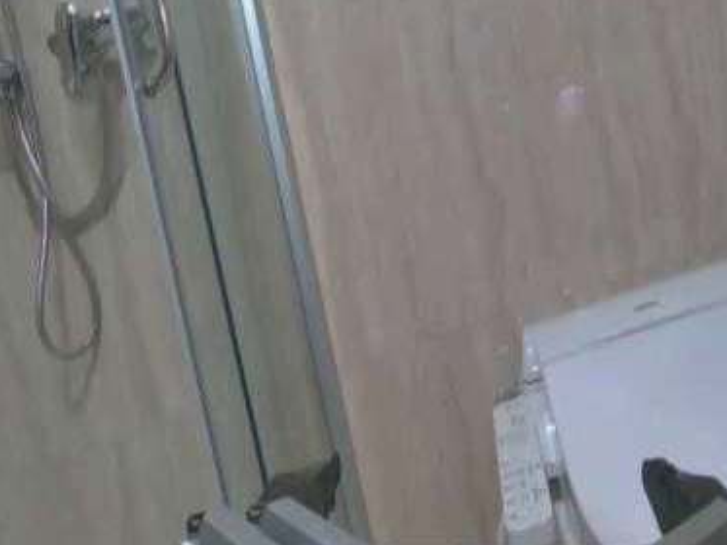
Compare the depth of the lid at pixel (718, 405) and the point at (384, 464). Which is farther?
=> The point at (384, 464).
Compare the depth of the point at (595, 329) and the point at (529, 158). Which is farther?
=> The point at (529, 158).
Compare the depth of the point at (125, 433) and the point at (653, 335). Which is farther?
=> The point at (125, 433).
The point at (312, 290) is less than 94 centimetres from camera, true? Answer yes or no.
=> No.
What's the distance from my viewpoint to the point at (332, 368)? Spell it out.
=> One hundred thirty-two centimetres.
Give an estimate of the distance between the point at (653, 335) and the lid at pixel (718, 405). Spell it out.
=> Fifteen centimetres.
